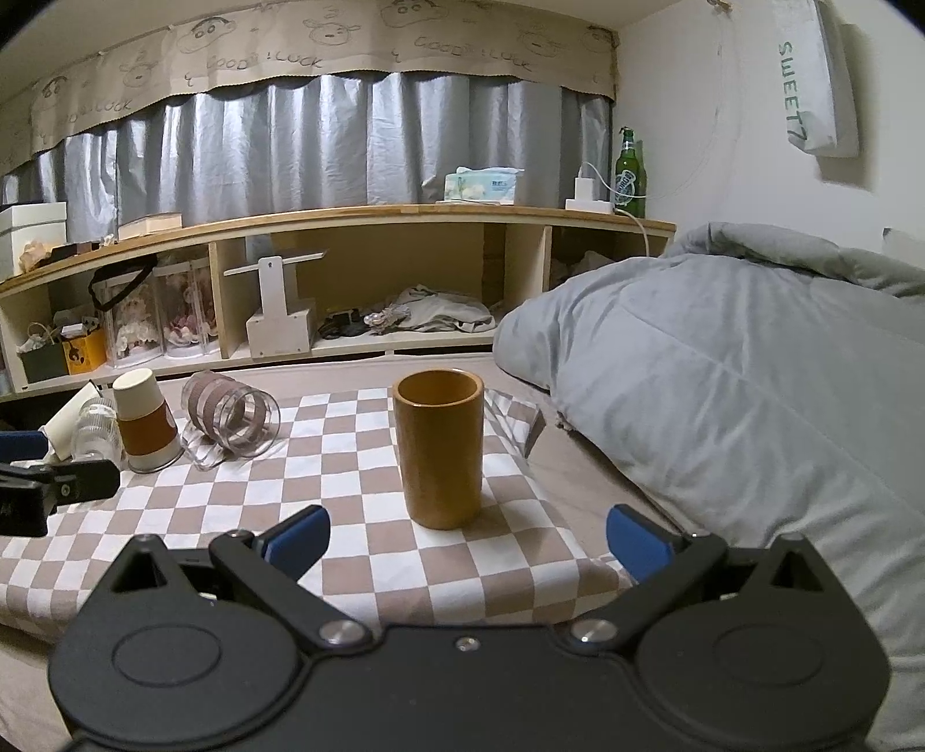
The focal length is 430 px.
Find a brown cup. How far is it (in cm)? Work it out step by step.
Position in the image: (428, 476)
Endpoints: (438, 369), (438, 529)
Apparent span = 529 - 369 = 160 px
Actual span: about 13.3 cm
Depth = focal length * actual span / apparent span = 430 * 13.3 / 160 = 35.7 cm
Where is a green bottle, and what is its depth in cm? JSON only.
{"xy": [628, 165], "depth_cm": 96.3}
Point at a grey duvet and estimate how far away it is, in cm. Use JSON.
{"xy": [746, 372], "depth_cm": 39.7}
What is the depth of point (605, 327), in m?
0.60
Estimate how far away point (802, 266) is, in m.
0.50
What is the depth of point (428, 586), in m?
0.30
